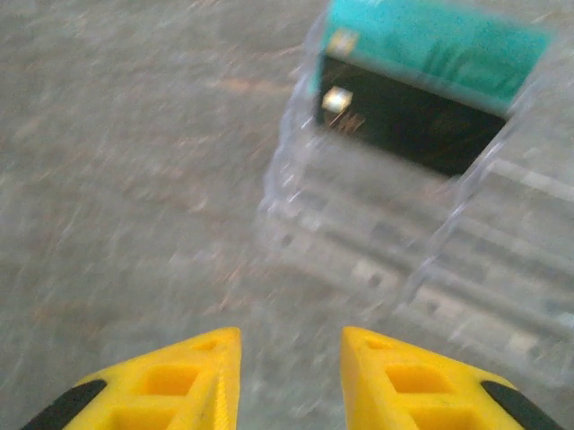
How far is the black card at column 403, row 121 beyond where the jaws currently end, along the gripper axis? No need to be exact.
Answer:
0.11 m
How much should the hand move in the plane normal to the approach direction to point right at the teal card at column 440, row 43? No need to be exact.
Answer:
right 0.06 m, up 0.07 m
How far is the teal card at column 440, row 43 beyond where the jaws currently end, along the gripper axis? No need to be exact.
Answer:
0.10 m
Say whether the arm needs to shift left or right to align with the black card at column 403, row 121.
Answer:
right
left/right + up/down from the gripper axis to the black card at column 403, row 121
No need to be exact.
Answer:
right 0.05 m, up 0.04 m
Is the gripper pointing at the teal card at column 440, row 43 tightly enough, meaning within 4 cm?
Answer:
no
